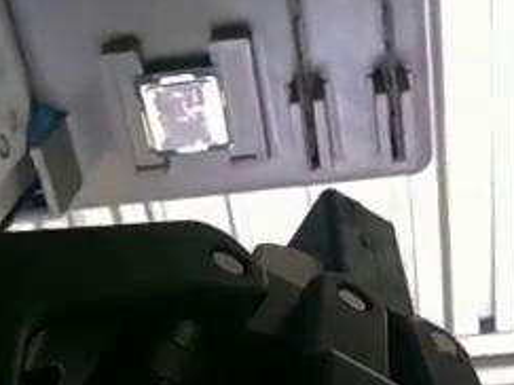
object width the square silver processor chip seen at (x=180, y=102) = 34 millimeters
